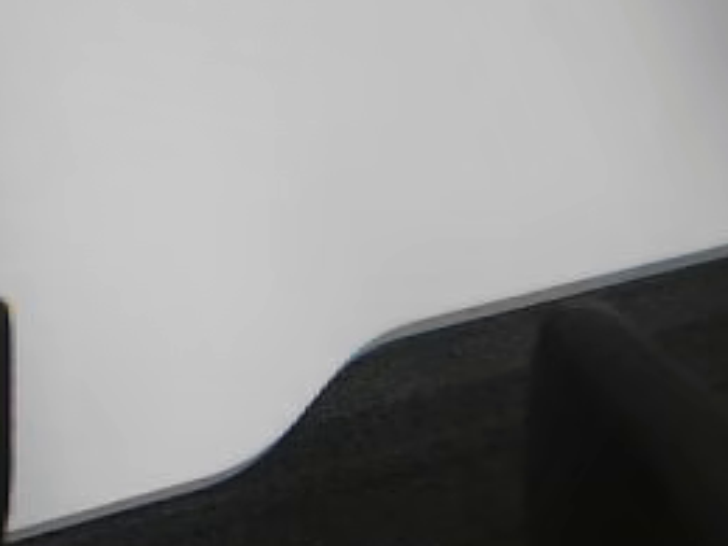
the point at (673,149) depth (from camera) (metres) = 0.421
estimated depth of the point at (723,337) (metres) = 1.179
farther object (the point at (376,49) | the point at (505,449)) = point at (505,449)
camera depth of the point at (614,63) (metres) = 0.427
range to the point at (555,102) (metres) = 0.417
